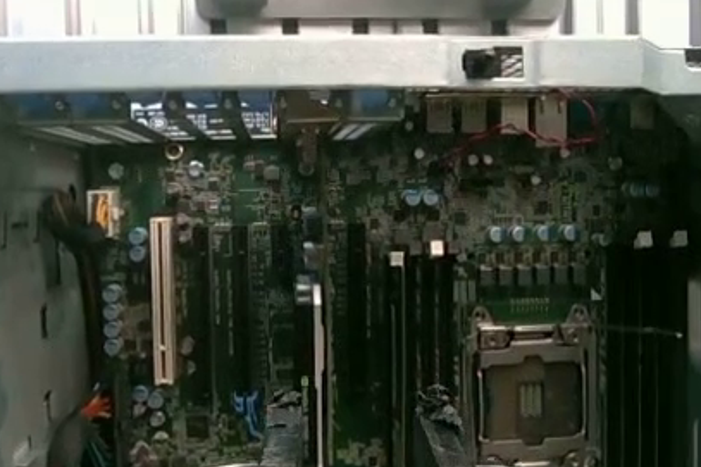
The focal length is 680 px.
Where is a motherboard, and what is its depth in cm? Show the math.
Position in the image: (341, 271)
Endpoints: (116, 383), (606, 331)
Span in pixels = sqrt((606 - 116)^2 + (383 - 331)^2) = 493 px
Physical span: about 26.7 cm
Depth = focal length * physical span / span in pixels = 680 * 26.7 / 493 = 36.8 cm
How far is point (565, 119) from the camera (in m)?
0.342
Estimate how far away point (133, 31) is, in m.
0.372
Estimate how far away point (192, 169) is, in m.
0.358
